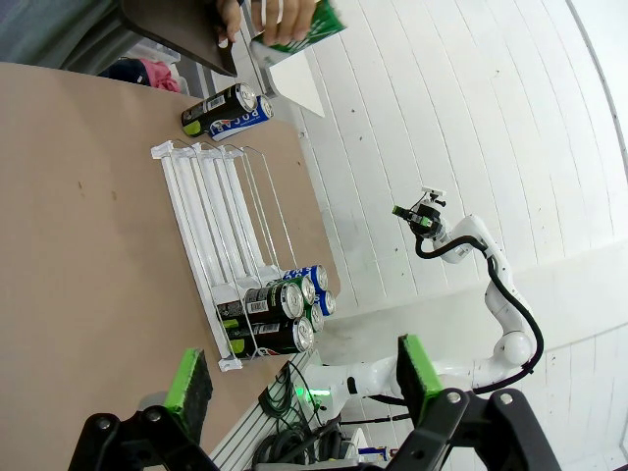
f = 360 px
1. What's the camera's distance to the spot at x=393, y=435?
Roughly 230.2 cm.
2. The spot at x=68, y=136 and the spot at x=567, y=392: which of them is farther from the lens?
The spot at x=567, y=392.
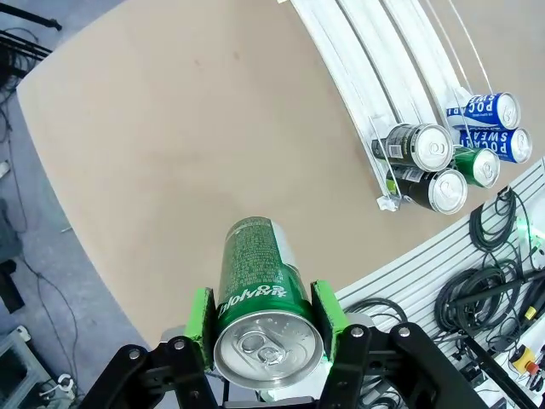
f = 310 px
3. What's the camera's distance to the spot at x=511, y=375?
Roughly 70.1 cm.
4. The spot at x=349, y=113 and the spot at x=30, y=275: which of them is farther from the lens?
The spot at x=30, y=275.
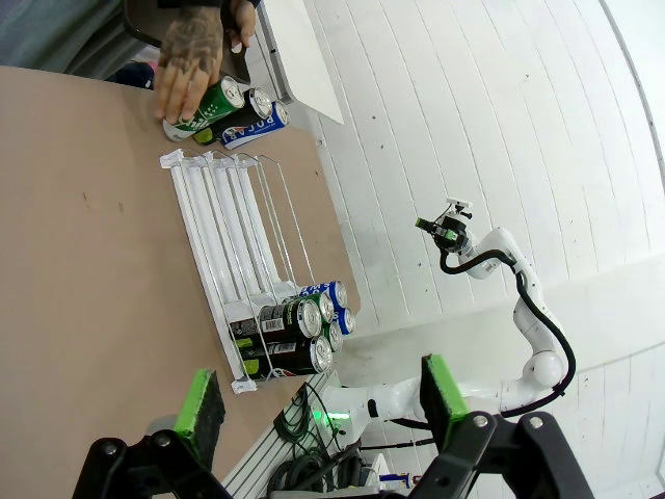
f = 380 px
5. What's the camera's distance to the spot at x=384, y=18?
Roughly 184.4 cm.
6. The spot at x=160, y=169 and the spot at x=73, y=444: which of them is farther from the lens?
The spot at x=160, y=169.
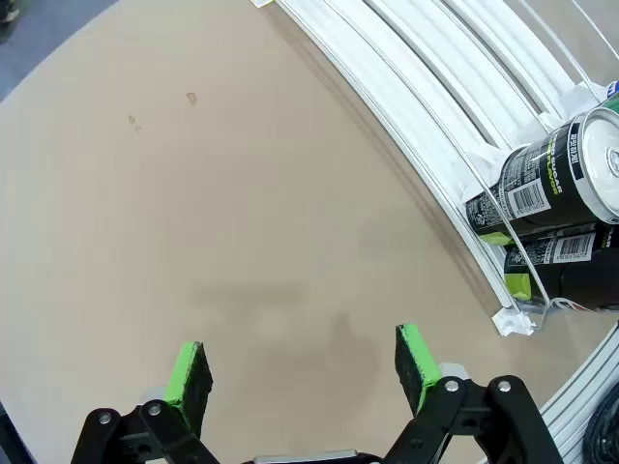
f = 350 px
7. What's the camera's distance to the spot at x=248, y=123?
Roughly 26.9 cm.
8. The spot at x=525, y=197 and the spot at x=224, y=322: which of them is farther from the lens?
The spot at x=224, y=322.
